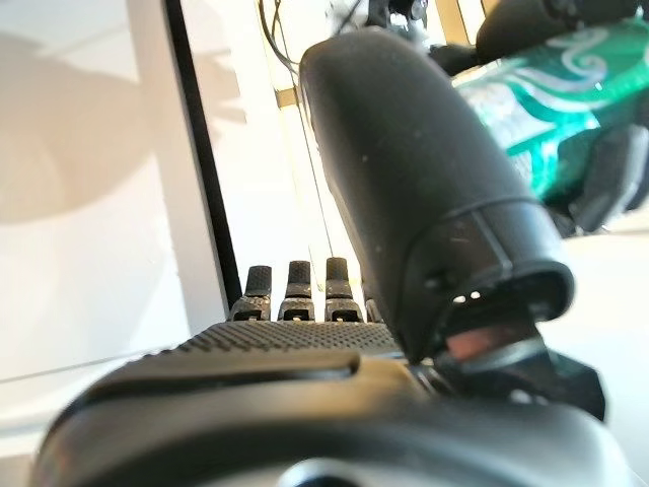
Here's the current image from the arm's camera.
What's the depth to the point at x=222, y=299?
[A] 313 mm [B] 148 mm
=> [A]
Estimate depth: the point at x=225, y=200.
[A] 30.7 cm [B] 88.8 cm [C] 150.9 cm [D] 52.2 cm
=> [A]
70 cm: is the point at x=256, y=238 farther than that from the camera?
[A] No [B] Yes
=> [A]
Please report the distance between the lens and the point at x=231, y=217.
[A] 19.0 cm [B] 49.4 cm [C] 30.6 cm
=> [C]
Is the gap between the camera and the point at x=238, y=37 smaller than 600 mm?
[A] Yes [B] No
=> [A]
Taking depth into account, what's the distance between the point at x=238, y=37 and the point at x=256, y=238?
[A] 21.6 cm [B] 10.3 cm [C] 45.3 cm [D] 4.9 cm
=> [A]
